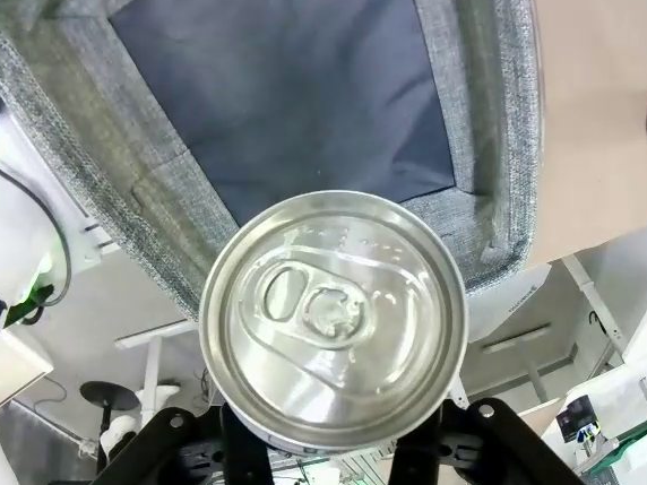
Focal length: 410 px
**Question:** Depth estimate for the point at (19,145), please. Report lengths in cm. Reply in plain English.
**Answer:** Looks like 34.5 centimeters.

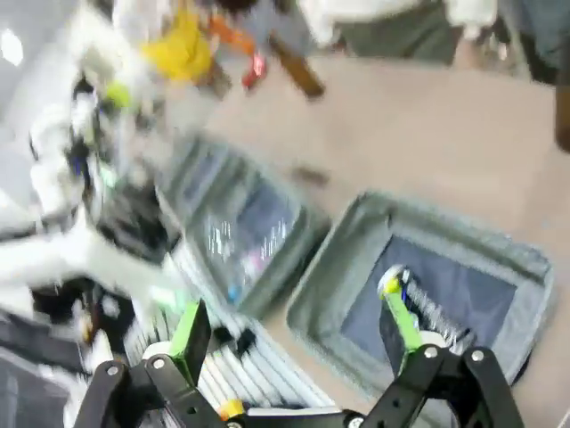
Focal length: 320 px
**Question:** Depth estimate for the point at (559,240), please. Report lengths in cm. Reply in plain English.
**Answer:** Looks like 30.0 centimeters.

